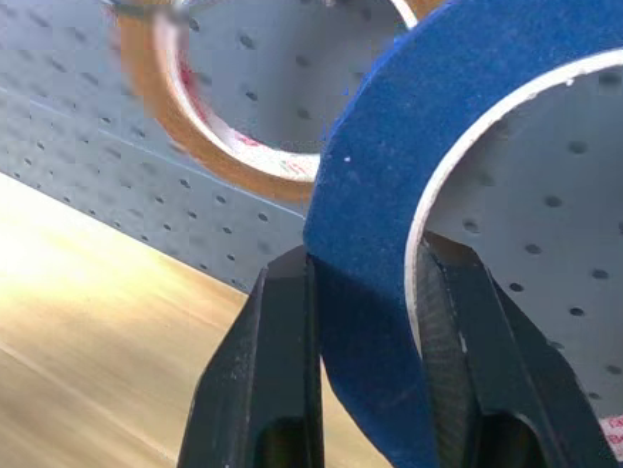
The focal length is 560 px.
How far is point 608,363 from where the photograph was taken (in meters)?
0.235

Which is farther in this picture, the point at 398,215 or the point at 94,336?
the point at 94,336

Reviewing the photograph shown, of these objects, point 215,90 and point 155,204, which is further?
point 155,204

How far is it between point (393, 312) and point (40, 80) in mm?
284

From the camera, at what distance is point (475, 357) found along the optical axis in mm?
69

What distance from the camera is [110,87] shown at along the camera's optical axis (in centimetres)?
28.0

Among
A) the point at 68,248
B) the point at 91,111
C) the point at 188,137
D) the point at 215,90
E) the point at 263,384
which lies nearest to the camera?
the point at 263,384

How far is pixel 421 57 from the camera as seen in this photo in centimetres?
8.5

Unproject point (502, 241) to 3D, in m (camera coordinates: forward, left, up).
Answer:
(0.215, -0.074, -0.003)

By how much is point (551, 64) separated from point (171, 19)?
0.372ft

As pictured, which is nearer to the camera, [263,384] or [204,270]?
[263,384]

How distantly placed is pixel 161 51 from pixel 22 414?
8.91 inches

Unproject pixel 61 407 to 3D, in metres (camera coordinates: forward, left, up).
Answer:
(0.302, 0.133, -0.092)

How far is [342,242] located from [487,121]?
0.030 m

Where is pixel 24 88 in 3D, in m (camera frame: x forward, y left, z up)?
(0.321, 0.167, 0.084)

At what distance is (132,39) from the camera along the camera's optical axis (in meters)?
0.167

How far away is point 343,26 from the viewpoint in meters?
0.183

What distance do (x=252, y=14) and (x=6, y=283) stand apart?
0.847ft

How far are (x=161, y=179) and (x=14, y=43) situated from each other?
105 millimetres

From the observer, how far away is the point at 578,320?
226mm

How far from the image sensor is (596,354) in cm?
23.5

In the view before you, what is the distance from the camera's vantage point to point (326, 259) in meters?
0.094

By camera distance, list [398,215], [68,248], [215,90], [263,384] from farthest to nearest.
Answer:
[68,248], [215,90], [398,215], [263,384]
